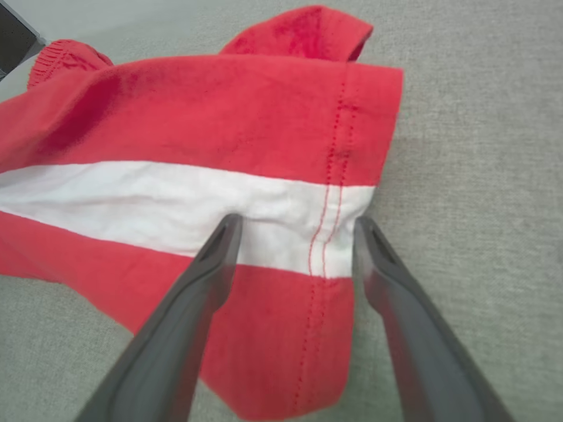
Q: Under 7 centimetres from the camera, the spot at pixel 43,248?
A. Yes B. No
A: B. No
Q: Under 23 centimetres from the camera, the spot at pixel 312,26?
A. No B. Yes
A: B. Yes
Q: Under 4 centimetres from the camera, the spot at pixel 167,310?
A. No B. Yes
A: A. No
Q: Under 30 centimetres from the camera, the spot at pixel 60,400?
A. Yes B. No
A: A. Yes
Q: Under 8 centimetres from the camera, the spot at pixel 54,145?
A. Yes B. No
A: B. No
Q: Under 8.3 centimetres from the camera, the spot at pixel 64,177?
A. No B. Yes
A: A. No
